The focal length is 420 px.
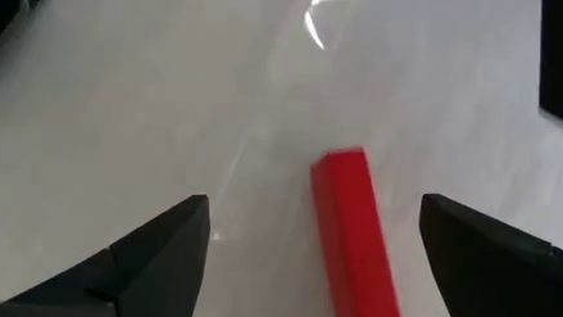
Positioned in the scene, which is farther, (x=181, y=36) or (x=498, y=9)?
(x=498, y=9)

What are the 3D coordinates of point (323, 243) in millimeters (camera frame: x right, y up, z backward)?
(15, -30, -149)

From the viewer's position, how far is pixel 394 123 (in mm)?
166

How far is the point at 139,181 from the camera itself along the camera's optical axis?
0.147m

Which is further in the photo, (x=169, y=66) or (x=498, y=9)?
(x=498, y=9)

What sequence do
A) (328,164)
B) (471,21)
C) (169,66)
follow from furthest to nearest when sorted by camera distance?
(471,21) → (169,66) → (328,164)

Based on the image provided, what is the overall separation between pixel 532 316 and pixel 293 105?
0.364 ft

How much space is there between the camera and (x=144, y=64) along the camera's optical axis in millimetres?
158

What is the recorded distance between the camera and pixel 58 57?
154 millimetres

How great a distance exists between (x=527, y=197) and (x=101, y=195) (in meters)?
0.162

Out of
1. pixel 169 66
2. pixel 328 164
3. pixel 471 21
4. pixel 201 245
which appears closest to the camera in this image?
pixel 201 245

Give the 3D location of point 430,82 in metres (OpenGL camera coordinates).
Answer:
(0.063, 0.032, -0.173)

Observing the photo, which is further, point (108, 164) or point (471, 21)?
point (471, 21)

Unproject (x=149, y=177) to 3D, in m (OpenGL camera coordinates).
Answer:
(-0.047, -0.007, -0.148)

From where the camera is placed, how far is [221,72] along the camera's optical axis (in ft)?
0.530

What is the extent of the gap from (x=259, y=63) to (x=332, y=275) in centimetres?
8.5

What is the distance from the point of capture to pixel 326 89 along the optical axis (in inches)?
6.52

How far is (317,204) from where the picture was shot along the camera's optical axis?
0.498 feet

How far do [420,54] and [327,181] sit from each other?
0.077m

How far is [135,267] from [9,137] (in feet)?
0.355

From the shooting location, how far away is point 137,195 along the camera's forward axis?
5.74 inches

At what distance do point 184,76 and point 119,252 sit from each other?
0.325 feet

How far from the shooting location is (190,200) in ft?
0.327
